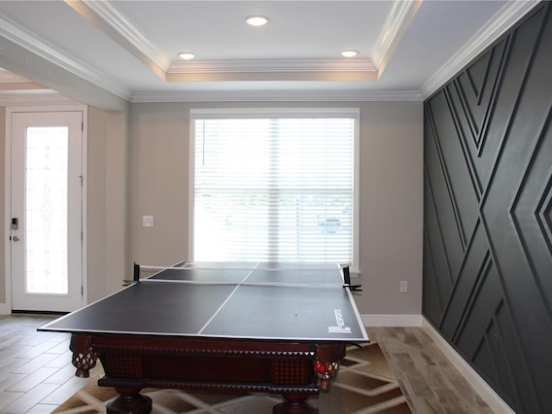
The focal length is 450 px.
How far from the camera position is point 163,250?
4995 millimetres

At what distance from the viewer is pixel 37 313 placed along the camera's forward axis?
5239 mm

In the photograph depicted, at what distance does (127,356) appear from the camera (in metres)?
2.20

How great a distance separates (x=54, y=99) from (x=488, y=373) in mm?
5040

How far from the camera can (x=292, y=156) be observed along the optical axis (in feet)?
16.2

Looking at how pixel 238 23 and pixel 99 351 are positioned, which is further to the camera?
pixel 238 23

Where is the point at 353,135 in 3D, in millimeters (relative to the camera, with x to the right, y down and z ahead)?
(837, -773, 4872)

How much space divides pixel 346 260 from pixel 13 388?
3219mm

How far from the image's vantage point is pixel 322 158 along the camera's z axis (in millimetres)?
4929

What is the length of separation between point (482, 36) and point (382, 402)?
2.55m

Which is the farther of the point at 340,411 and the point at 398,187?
the point at 398,187

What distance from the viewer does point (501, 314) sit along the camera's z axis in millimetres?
2797

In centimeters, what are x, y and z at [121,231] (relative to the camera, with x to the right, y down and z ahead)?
(-167, 27, 490)

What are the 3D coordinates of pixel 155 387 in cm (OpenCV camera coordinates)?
(-59, 88, 221)

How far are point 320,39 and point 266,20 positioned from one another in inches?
23.5

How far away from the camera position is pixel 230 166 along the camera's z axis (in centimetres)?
500

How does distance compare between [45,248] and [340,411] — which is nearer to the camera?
[340,411]

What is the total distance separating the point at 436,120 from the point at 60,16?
324 cm

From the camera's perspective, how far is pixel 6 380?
11.0 ft

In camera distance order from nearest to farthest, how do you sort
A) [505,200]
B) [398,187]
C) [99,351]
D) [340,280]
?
[99,351] < [505,200] < [340,280] < [398,187]

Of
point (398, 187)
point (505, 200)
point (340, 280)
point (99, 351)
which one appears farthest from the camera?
point (398, 187)

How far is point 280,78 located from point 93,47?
171 cm

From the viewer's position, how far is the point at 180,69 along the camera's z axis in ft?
14.5
